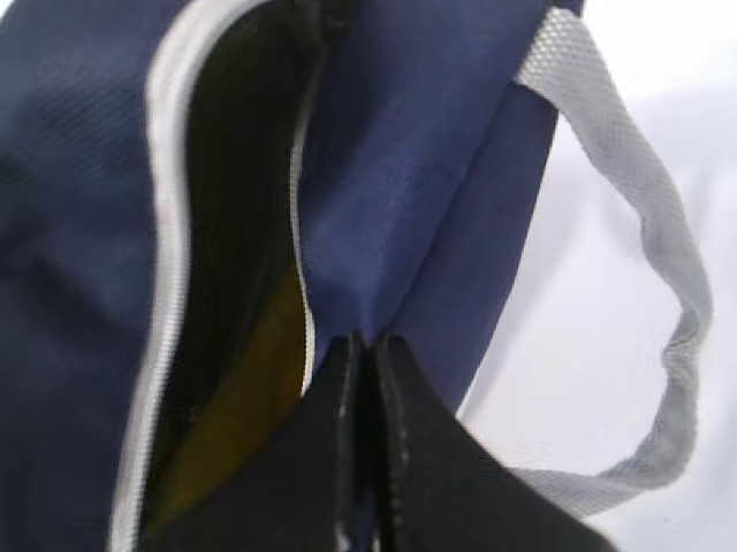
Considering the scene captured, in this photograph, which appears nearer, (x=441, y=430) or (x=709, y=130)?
(x=441, y=430)

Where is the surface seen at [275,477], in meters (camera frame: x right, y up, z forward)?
(-0.012, -0.027, 0.070)

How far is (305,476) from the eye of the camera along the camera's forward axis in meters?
0.070

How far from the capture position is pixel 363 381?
0.108m

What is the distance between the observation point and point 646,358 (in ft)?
1.058

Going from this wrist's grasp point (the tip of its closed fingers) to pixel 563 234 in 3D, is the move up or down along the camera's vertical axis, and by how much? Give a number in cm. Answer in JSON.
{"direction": "up", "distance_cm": 3.8}

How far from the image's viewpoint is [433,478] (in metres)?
0.069

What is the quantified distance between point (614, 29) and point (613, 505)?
0.298m

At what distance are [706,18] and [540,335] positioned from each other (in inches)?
9.37

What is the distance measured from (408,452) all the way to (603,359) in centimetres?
28.4

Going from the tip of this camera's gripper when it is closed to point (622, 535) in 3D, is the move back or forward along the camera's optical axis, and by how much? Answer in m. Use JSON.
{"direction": "forward", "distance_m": 0.180}

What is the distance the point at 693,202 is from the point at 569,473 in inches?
6.93

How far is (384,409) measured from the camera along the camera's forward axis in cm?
9.1

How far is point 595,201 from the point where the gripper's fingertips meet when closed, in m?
0.277

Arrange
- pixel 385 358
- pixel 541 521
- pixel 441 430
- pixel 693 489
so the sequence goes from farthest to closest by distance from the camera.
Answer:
pixel 693 489, pixel 385 358, pixel 441 430, pixel 541 521

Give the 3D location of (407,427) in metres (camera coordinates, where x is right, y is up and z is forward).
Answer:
(0.005, -0.025, 0.082)

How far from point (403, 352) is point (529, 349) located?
0.814ft

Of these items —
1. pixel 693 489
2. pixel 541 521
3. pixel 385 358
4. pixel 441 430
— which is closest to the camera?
pixel 541 521

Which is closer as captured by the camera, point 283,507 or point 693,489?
point 283,507

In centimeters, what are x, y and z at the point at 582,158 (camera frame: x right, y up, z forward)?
(13.4, 6.1, 36.1)

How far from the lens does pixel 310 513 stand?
2.42 inches

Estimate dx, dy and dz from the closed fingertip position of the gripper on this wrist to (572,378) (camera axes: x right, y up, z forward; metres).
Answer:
(0.117, -0.046, 0.206)

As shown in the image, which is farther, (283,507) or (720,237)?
(720,237)

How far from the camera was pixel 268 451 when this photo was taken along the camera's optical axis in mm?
76

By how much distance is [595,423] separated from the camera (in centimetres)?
31.8

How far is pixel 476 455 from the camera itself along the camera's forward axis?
7.5 cm

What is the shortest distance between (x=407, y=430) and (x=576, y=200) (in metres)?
0.306
